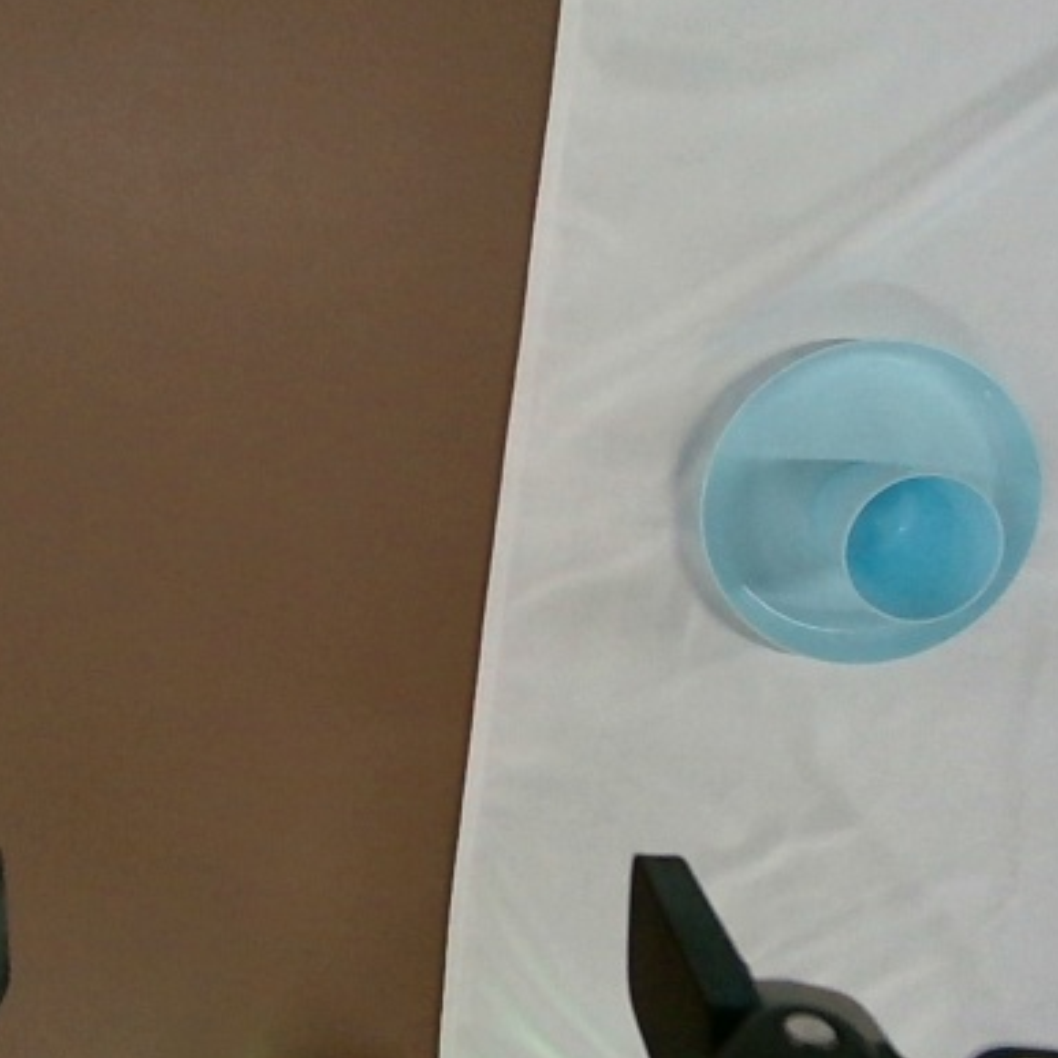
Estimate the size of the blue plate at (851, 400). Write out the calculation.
Actual size ≈ 18.8 cm
Opposite edges: (698, 500), (1040, 500)
Apparent size = 1040 - 698 = 342 px
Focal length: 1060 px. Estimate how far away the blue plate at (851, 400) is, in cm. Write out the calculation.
Distance = focal length * actual size / apparent size = 1060 * 18.8 / 342 = 58.3 cm
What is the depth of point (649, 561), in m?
0.62
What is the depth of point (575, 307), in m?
0.59
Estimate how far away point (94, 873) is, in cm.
69.1
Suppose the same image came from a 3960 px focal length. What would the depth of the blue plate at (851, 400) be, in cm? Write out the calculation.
Distance = focal length * actual size / apparent size = 3960 * 18.8 / 342 = 217.7 cm
